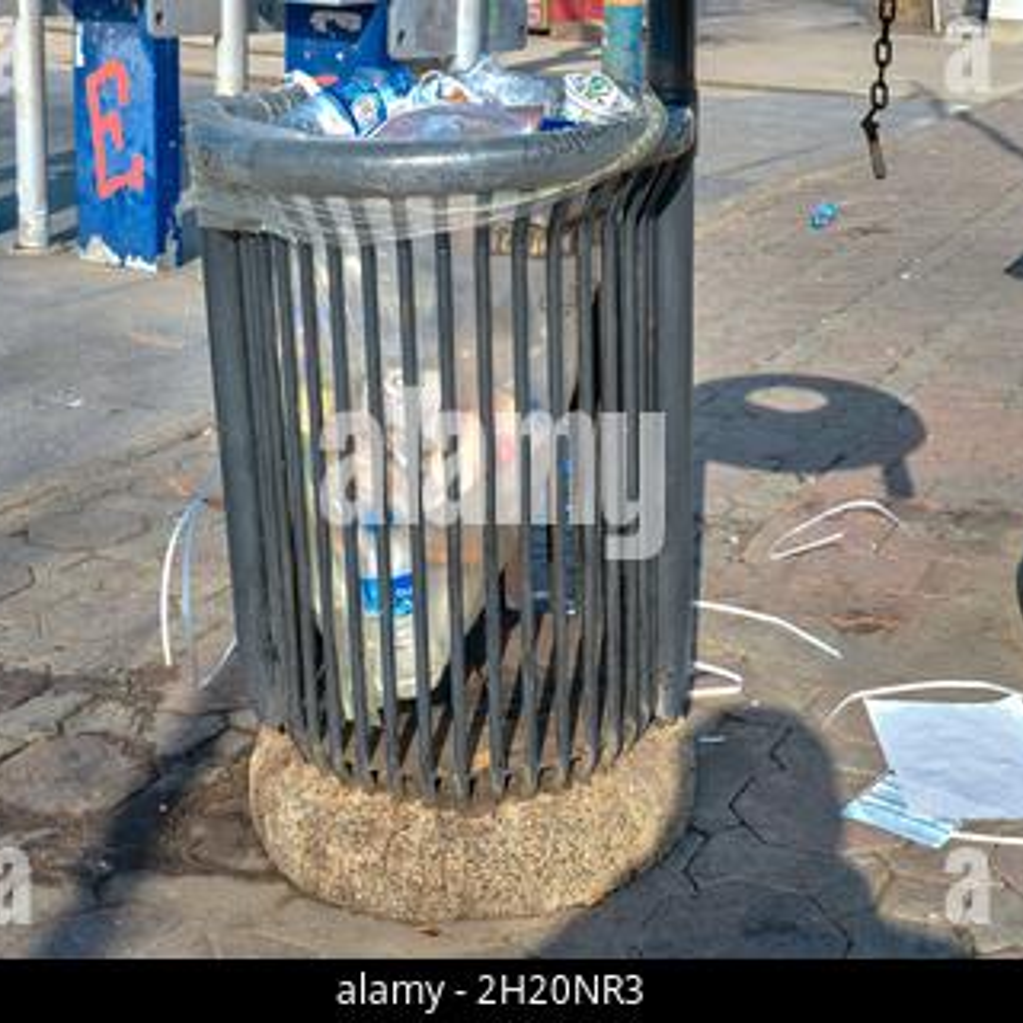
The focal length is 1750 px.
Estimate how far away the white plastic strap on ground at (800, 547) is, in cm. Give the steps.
Edges: (767, 555), (900, 518)
True size ≈ 37.1 cm
Size in the image = √((900 - 767)² + (555 - 518)²) = 138 px
Depth = focal length · true size / size in the image = 1750 · 37.1 / 138 = 470.5 cm
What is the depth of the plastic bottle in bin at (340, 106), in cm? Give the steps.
Edges: (285, 83), (413, 83)
True size ≈ 21.5 cm
Size in the image = 413 - 285 = 128 px
Depth = focal length · true size / size in the image = 1750 · 21.5 / 128 = 293.9 cm
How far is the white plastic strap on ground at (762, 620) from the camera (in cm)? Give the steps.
Edges: (696, 601), (842, 653)
True size ≈ 36.7 cm
Size in the image = √((842 - 696)² + (653 - 601)²) = 155 px
Depth = focal length · true size / size in the image = 1750 · 36.7 / 155 = 414.4 cm
